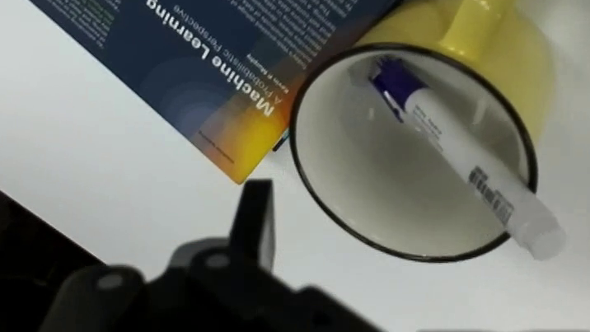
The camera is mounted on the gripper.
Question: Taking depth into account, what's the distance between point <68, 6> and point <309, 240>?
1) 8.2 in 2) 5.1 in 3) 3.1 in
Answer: 1) 8.2 in

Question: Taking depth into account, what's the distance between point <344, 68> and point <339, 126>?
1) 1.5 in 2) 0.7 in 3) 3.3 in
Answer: 1) 1.5 in

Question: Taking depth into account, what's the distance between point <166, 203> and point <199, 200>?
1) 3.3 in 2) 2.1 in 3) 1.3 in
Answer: 3) 1.3 in

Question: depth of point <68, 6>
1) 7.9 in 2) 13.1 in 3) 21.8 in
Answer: 2) 13.1 in

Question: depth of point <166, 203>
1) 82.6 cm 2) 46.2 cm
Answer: 2) 46.2 cm

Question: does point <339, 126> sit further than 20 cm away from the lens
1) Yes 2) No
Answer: 1) Yes

